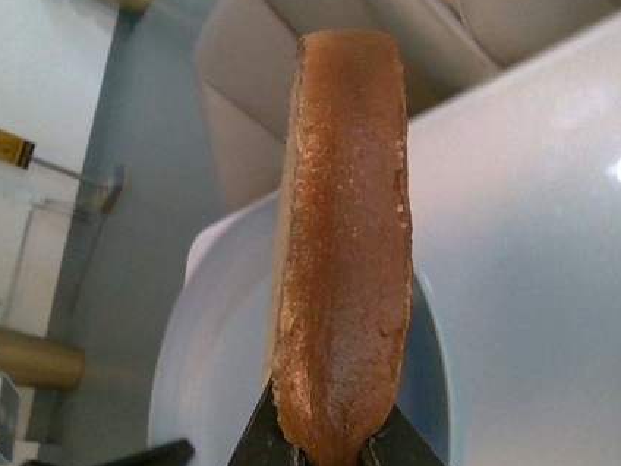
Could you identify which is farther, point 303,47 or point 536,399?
point 536,399

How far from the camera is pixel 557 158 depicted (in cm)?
53.5

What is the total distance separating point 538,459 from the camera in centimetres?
45.5

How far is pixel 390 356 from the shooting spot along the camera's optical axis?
0.082 m

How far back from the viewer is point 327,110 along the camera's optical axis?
0.102 metres

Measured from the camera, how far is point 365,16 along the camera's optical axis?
2.303 ft

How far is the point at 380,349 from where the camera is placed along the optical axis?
3.25 inches

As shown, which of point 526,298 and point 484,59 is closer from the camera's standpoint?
point 526,298

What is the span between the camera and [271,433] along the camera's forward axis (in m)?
0.078

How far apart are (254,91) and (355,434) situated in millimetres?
810

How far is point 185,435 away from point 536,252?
35.1 cm

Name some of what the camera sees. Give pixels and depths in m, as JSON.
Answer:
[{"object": "bread", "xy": [341, 239], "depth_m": 0.089}]

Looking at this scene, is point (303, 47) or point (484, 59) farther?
point (484, 59)

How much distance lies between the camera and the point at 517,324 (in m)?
0.506

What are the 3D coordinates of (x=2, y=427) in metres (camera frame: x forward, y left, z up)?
(0.280, 0.155, -0.098)

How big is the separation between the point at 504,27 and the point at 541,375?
36.1cm

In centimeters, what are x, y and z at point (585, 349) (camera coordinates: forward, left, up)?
(45.9, -21.1, -9.0)
